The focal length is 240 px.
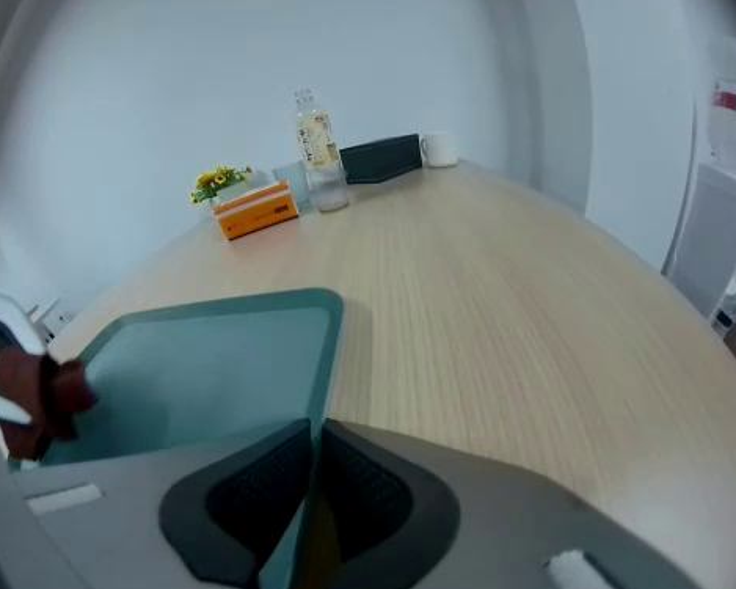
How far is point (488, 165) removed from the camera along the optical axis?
808 mm

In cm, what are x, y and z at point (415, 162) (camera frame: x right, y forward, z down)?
(14.9, 66.8, -39.0)

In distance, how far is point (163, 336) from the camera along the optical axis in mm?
181

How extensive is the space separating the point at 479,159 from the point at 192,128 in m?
1.10

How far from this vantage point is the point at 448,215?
31.8cm

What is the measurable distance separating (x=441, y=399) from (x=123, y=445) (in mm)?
221

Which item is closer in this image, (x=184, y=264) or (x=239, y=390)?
(x=239, y=390)

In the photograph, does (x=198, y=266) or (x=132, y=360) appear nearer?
(x=132, y=360)

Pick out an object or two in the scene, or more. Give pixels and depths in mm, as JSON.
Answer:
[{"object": "tray", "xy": [220, 363], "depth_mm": 146}]

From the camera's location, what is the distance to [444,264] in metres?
0.22

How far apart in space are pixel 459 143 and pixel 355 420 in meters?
0.95

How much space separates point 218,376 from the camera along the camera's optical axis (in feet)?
0.45

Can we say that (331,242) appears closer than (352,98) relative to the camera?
Yes

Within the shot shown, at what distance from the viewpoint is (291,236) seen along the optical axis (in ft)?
1.20

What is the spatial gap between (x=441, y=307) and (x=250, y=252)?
0.31m

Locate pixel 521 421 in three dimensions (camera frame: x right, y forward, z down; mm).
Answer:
(75, 97, 58)

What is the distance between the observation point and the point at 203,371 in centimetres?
14.0

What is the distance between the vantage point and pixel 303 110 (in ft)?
1.11
